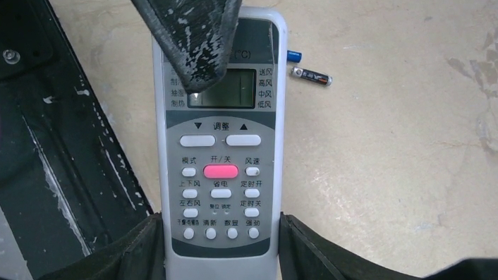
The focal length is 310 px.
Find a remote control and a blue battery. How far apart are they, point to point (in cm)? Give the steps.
Remote control: pixel (220, 124), depth ≈ 12.4 cm
Blue battery: pixel (295, 55), depth ≈ 31.2 cm
Offset across the image ≈ 11.7 cm
Depth offset = 31.2 - 12.4 = 18.8 cm
Total distance = √(offset across the image² + depth offset²) = √(11.7² + 18.8²) = 22.1 cm
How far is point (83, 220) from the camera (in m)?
0.27
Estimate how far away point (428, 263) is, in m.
0.31
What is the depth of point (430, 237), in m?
0.31
